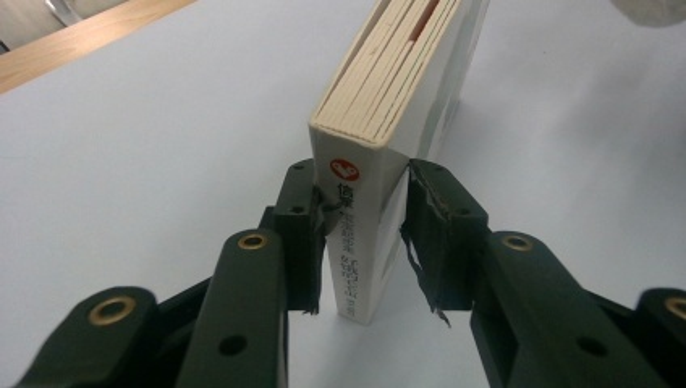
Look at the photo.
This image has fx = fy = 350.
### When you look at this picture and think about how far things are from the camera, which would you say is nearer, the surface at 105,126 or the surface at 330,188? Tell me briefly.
The surface at 330,188 is nearer.

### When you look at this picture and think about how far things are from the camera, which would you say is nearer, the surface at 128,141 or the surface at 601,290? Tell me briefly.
The surface at 601,290 is nearer.

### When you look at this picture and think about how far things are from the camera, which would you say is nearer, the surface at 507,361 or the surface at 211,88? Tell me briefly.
The surface at 507,361 is nearer.

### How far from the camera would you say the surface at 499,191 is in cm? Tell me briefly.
Estimated at 21.2cm.

